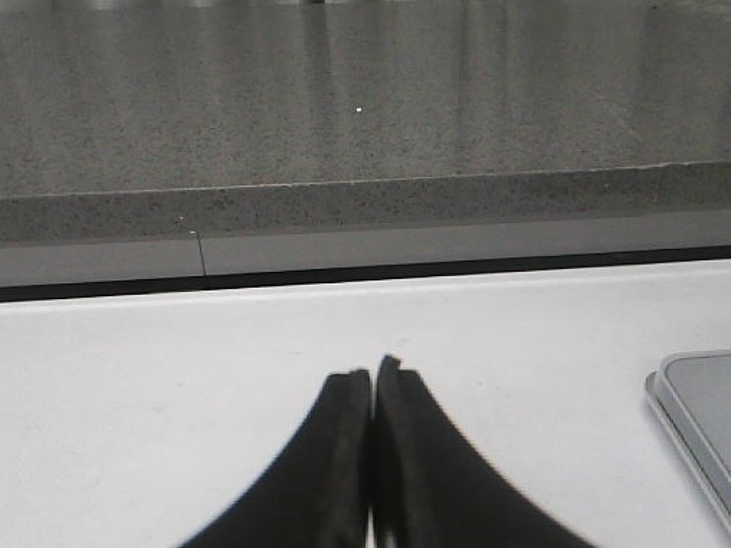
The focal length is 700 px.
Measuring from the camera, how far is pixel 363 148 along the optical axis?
23.79 inches

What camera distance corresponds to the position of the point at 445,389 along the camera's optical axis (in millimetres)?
490

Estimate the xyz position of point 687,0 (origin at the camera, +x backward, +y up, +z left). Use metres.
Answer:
(-1.054, 0.411, -0.483)

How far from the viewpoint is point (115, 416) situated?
1.566ft

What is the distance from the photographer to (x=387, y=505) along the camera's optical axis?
0.10 meters

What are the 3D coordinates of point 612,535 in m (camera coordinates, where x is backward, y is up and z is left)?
(-0.389, -0.142, -0.134)

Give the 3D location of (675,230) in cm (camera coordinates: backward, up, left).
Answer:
(-60.7, 3.7, -26.6)

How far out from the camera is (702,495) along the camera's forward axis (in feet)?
1.35

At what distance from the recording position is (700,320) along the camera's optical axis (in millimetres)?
548

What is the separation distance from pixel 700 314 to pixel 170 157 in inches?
17.66

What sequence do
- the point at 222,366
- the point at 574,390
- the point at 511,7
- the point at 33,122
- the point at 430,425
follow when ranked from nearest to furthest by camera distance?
the point at 430,425
the point at 574,390
the point at 222,366
the point at 33,122
the point at 511,7

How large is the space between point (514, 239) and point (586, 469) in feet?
0.74

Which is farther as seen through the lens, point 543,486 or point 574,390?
point 574,390

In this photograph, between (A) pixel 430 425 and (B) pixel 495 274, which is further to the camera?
(B) pixel 495 274

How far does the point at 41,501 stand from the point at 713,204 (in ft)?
1.76

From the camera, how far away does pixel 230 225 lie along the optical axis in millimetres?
566

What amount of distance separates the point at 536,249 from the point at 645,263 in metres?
0.10

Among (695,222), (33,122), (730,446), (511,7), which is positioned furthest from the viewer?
(511,7)

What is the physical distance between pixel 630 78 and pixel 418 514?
0.76 m

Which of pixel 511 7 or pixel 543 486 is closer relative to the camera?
pixel 543 486

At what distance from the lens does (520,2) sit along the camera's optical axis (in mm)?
1066

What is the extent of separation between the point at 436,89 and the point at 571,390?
0.37 metres

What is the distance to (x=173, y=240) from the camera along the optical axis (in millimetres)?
576
